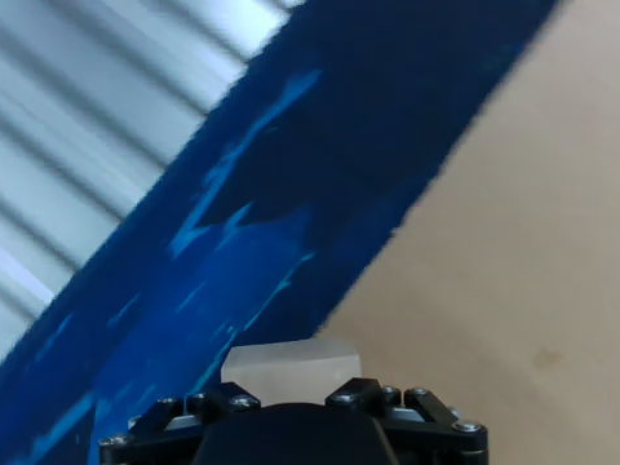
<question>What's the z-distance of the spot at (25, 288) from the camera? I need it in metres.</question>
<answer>I'd estimate 0.337 m.</answer>
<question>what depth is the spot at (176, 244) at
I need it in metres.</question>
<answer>It's about 0.338 m away.</answer>
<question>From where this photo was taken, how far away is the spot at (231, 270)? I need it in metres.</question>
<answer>Somewhere near 0.336 m.</answer>
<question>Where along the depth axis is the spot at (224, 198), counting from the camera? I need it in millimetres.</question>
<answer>It's about 339 mm away.</answer>
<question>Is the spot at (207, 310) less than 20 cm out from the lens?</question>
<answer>no</answer>
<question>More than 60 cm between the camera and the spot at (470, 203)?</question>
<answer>no</answer>
